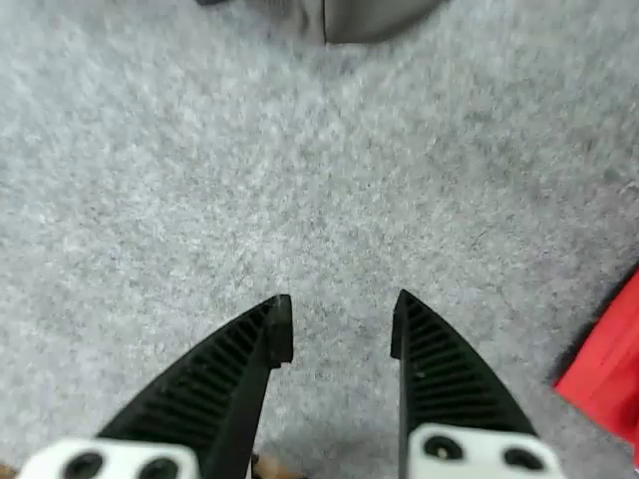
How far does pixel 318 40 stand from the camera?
6.81 inches

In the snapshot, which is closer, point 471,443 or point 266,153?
point 471,443

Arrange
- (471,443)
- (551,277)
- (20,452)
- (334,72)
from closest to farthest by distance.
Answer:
(471,443), (334,72), (551,277), (20,452)

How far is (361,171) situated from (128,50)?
0.104 m

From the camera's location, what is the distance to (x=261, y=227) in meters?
0.206

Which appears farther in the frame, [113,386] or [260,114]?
[113,386]

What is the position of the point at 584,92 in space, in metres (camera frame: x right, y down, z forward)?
(0.105, -0.058, 0.184)

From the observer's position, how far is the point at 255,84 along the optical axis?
7.06 inches

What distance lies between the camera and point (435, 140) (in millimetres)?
190

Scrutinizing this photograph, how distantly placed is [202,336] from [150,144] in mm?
100

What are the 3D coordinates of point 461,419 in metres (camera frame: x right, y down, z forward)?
(0.026, 0.033, 0.084)

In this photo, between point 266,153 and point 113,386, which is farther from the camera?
point 113,386

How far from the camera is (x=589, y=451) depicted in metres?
0.272

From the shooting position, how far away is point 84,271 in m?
0.215

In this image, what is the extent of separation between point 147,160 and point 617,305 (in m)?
0.226

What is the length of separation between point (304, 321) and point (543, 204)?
0.122m

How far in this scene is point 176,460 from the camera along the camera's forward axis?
0.072 metres

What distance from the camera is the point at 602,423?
24.8cm

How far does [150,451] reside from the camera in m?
0.073

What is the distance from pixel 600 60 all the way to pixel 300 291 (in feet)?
0.516

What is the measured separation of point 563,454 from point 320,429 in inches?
5.67

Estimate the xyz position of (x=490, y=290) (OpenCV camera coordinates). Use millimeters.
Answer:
(82, 24, 222)

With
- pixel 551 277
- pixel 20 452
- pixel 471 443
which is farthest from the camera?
pixel 20 452
